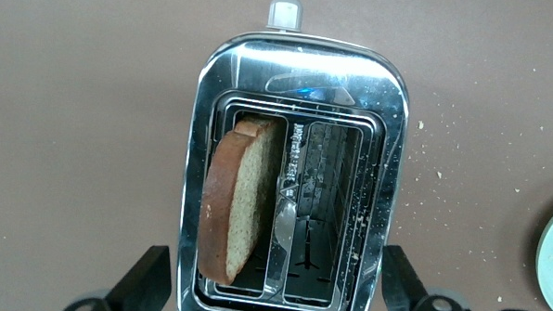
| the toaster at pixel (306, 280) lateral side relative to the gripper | right |
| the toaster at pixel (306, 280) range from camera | 29 cm |
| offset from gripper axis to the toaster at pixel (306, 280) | right: 2 cm, down: 8 cm |
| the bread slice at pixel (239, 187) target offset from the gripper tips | left: 3 cm, up: 2 cm, forward: 6 cm |
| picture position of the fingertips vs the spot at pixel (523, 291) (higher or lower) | higher |
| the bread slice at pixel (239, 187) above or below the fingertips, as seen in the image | above |
